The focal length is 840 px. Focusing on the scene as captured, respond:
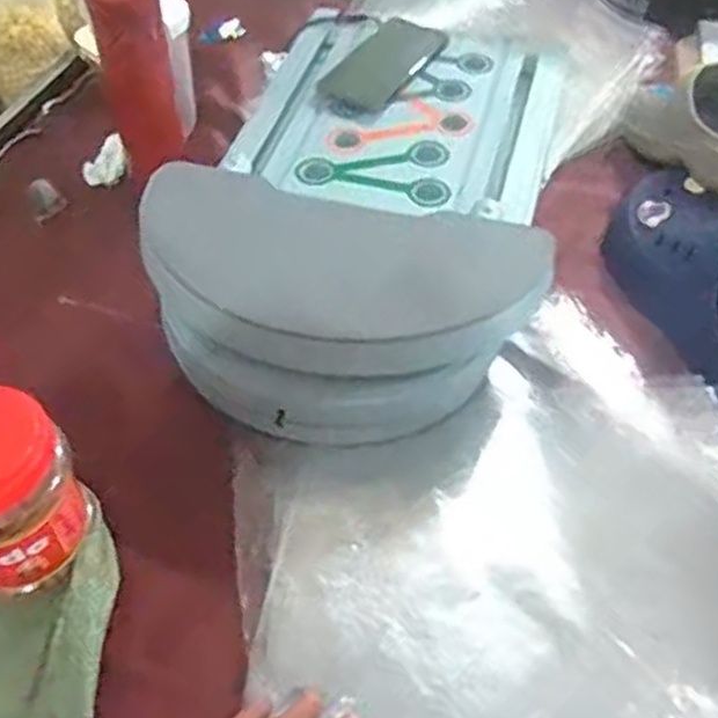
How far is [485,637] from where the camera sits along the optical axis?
0.55m

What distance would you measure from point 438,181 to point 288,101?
0.611 ft

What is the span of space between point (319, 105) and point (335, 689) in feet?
1.75

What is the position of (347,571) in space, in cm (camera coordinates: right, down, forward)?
(-0.8, 14.1, 57.3)

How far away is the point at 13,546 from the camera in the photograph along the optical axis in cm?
51.7

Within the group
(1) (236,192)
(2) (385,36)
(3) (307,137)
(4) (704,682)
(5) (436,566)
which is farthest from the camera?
(2) (385,36)

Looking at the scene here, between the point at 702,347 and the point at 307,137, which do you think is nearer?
the point at 702,347

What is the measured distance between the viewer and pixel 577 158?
85.4 cm

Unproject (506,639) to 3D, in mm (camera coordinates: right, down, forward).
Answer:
(93, 177, 550)

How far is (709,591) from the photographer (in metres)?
0.55

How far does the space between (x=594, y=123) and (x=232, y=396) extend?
19.65 inches

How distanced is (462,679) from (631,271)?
386mm

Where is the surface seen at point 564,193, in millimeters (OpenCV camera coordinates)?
(200, -162, 815)

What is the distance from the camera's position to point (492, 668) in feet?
1.77

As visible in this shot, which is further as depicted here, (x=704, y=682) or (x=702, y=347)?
(x=702, y=347)

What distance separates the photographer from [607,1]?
3.065 ft

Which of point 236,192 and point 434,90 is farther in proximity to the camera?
point 434,90

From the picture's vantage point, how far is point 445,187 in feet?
2.45

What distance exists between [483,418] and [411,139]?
0.943ft

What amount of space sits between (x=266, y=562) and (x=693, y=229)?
44.0 centimetres

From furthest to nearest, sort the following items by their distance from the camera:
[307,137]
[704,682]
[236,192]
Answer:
[307,137] > [236,192] > [704,682]

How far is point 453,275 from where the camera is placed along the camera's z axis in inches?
23.56

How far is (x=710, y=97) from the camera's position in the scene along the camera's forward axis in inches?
31.53
